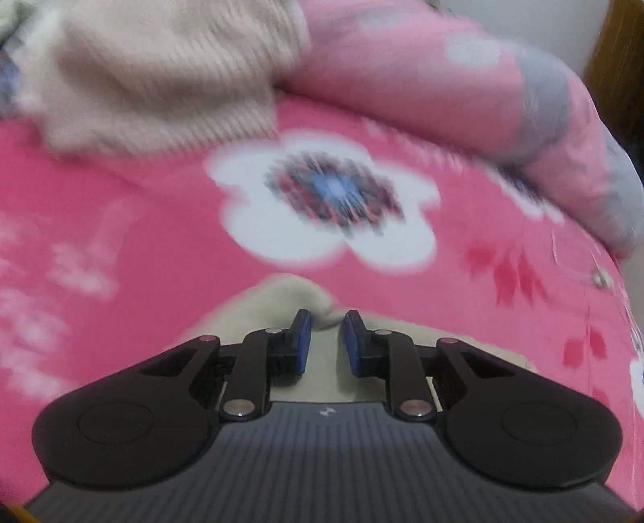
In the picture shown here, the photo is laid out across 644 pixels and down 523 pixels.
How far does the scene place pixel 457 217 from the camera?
0.35 m

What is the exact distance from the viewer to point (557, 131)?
1.381ft

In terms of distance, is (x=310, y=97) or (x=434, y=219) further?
(x=310, y=97)

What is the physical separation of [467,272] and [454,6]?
235.9cm

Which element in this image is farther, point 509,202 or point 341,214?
point 509,202

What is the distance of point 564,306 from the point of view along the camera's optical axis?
287mm

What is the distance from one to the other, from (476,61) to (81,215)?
0.57 m

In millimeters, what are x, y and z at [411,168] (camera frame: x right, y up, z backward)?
(120, 115, -406)

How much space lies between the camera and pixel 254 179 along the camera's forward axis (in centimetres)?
31.1

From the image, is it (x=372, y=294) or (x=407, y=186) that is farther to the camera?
(x=407, y=186)

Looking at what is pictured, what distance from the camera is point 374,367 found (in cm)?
8.9

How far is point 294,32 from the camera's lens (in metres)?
0.36

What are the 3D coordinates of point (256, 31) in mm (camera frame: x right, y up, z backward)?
(-99, 308, -335)

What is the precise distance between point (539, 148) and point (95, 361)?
0.70 m

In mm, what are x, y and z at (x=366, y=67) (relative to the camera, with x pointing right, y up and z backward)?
(60, 276, -395)

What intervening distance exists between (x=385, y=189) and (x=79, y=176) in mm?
371

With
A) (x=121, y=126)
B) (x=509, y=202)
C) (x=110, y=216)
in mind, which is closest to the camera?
(x=110, y=216)

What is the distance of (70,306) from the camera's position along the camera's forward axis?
15.9 centimetres

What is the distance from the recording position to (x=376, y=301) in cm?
24.1

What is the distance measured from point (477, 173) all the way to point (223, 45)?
447mm

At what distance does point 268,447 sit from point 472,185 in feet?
1.54

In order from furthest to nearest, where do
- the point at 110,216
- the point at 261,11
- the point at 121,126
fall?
1. the point at 261,11
2. the point at 121,126
3. the point at 110,216

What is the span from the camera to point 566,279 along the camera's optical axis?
0.33 metres
